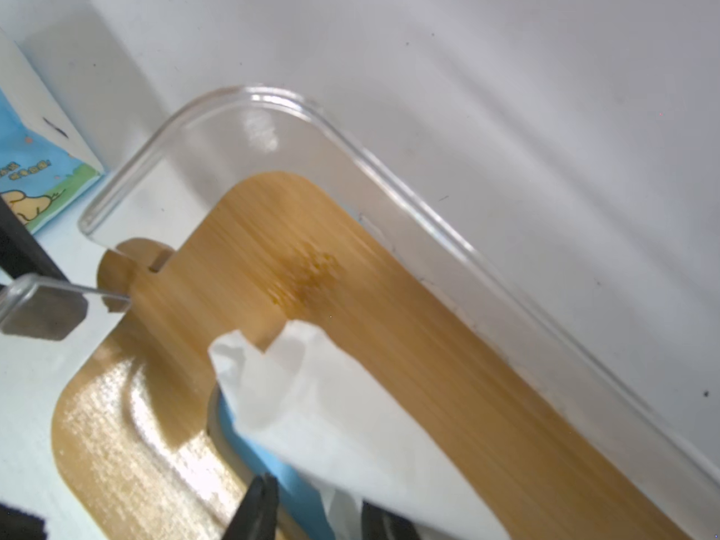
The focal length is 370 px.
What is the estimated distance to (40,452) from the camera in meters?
0.159

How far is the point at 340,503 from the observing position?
0.088 m

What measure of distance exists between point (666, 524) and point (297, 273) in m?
0.106

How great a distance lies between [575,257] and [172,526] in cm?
19.4

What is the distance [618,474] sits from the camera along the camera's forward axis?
0.099 m

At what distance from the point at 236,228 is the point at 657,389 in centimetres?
19.6

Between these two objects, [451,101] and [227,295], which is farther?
[451,101]

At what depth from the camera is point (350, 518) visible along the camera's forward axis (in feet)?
0.286

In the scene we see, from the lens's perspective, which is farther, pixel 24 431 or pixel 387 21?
pixel 387 21

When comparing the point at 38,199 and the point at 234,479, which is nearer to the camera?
the point at 234,479

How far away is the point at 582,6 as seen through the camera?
217 millimetres

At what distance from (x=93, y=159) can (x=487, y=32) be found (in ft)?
0.708

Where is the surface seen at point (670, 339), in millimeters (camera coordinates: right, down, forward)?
(139, 30, 190)

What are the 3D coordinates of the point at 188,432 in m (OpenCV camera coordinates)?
(-0.048, 0.042, 0.097)

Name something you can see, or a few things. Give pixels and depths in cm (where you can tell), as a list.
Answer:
- tissue [329, 408]
- bamboo lid [468, 413]: 10.0 cm

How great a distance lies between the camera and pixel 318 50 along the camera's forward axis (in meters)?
0.203

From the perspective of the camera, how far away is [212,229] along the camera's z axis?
0.104 meters

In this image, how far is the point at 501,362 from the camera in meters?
0.102
